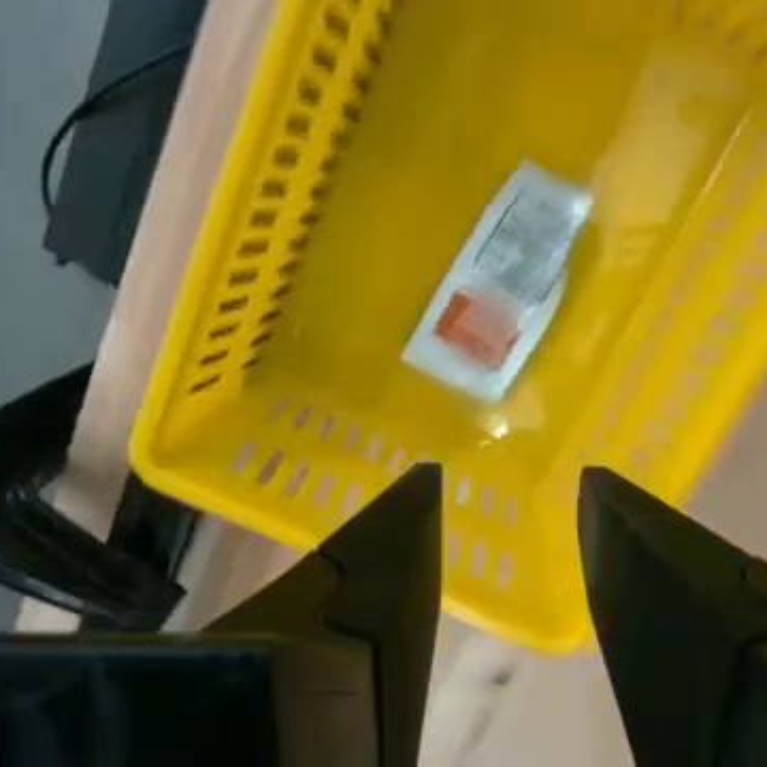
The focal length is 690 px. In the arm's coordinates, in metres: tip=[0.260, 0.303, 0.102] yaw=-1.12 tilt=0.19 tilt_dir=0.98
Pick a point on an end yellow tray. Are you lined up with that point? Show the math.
End yellow tray: at (301, 235)
Spot straight below the gripper: (521, 399)
Offset right in the image ~ -0.057 m
Offset up in the image ~ 0.047 m
Image right, in the arm's axes = (cos(yaw), sin(yaw)) = (cos(-1.12), sin(-1.12)) = (0.436, -0.900)
Image up, in the arm's axes = (-sin(yaw), cos(yaw)) = (0.900, 0.436)
Move = offset right * image right + offset up * image up = -0.057 * (0.436, -0.900) + 0.047 * (0.900, 0.436) = (0.017, 0.072) m
New position = tip + move = (0.260, 0.303) + (0.017, 0.072) = (0.277, 0.375) m
Length of the move = sqrt(0.017**2 + 0.072**2) = 0.074 m
Lined up (within 0.02 m)? 0.074 >= 0.02, so no
